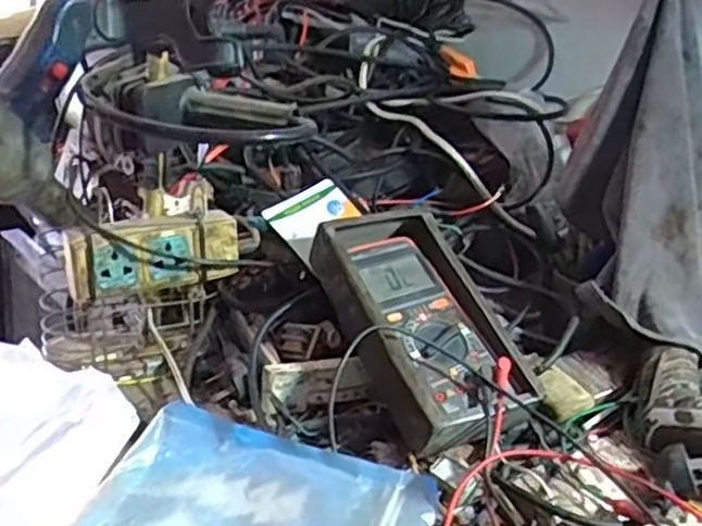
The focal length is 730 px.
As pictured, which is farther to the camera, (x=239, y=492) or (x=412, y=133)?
(x=412, y=133)

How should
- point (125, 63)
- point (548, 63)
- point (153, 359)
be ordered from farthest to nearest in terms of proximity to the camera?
point (548, 63)
point (153, 359)
point (125, 63)

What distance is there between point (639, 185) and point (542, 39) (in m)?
0.69

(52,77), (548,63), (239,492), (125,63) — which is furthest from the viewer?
(548,63)

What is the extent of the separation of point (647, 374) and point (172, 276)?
402mm

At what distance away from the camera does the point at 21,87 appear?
50.5 cm

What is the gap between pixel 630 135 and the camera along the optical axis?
694 millimetres

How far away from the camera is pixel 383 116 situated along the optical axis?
0.94 metres

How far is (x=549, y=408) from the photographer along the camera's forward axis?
0.62 meters

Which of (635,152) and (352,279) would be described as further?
(635,152)

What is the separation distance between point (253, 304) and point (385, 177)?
0.28 meters

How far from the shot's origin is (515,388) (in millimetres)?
575

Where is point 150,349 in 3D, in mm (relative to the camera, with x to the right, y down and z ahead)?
(-181, 78, 661)

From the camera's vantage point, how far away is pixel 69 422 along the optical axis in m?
0.40

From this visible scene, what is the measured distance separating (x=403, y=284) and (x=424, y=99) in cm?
37.4

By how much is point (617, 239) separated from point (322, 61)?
1.859 feet

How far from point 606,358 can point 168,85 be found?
46.9cm

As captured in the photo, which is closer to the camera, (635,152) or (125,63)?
(125,63)

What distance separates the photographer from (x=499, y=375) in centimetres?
56.6

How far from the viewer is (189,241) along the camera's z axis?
1.964 ft

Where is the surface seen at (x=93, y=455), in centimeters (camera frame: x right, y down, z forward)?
(-14.2, 10.7, 40.5)

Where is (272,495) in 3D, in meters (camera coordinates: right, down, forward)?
(-0.050, 0.148, 0.467)

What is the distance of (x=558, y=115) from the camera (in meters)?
0.91
